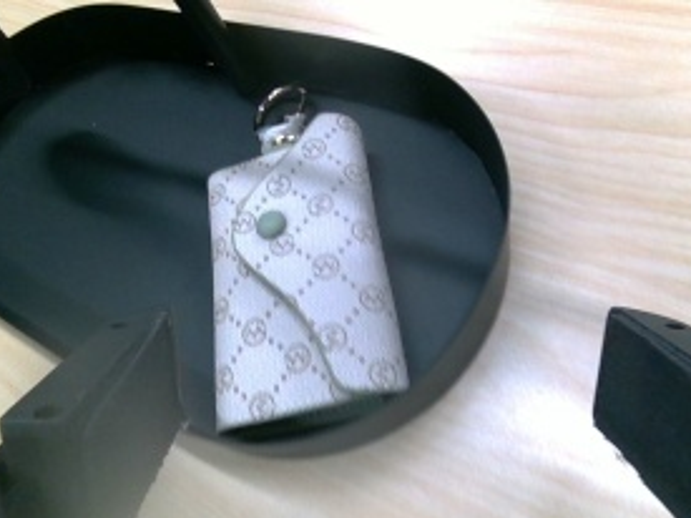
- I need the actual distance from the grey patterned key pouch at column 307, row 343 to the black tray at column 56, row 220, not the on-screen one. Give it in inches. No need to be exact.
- About 6 inches.
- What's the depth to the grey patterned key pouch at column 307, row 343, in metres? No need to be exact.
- About 0.17 metres.
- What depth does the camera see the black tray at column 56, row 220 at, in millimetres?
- About 260 millimetres.
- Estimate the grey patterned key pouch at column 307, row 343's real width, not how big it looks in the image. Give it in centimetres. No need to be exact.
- About 6 centimetres.
